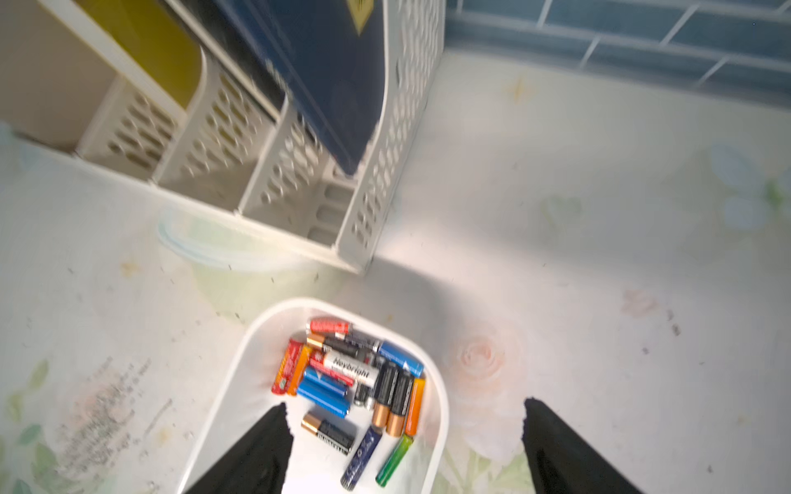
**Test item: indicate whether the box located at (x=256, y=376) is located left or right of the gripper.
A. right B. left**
B

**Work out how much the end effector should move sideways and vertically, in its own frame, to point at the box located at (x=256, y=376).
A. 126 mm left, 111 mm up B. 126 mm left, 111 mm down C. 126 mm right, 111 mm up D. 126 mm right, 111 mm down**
B

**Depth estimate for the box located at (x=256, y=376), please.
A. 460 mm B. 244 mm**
B

